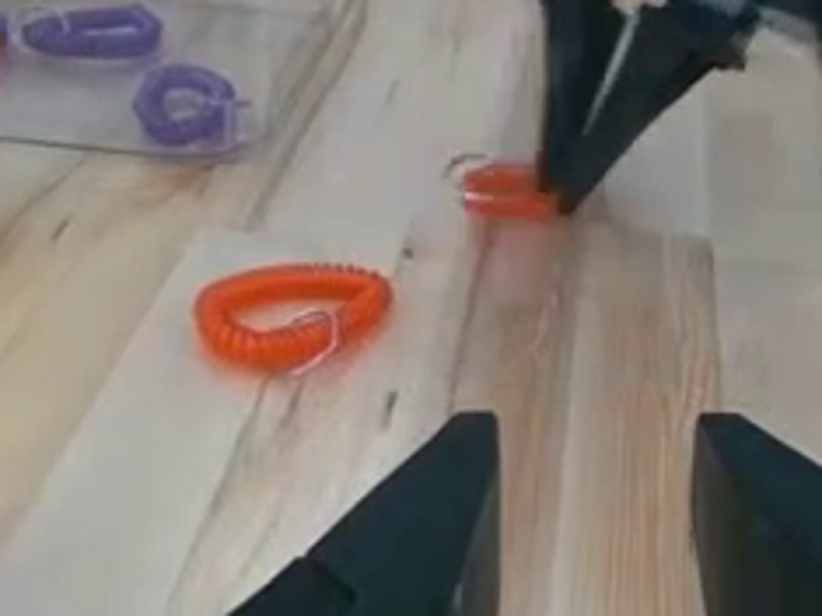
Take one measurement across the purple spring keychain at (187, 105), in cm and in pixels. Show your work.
True size ≈ 4.1 cm
Endpoints: (134, 105), (243, 105)
Size in pixels = 243 - 134 = 109 px
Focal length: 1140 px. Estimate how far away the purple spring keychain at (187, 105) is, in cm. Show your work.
Distance from the camera = focal length × true size / size in pixels = 1140 × 4.1 / 109 = 42.9 cm
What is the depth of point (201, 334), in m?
0.332
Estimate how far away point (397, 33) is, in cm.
52.5
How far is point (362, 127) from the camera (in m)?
0.450
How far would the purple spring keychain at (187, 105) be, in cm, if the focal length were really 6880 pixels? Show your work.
Distance from the camera = focal length × true size / size in pixels = 6880 × 4.1 / 109 = 258.8 cm
